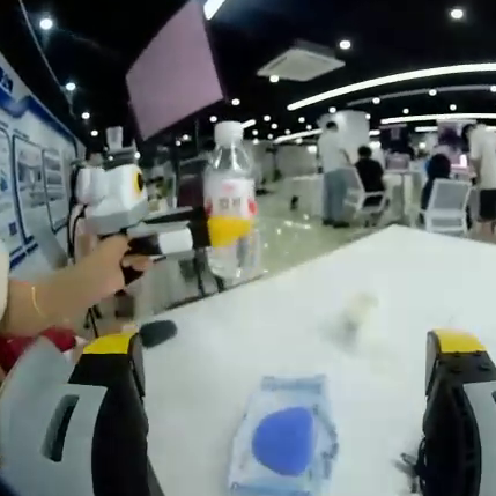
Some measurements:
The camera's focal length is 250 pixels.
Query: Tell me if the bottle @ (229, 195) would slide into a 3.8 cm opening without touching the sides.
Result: No.
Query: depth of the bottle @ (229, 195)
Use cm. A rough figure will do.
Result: 25 cm.
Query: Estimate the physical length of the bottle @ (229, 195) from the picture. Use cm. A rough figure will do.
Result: 18 cm.
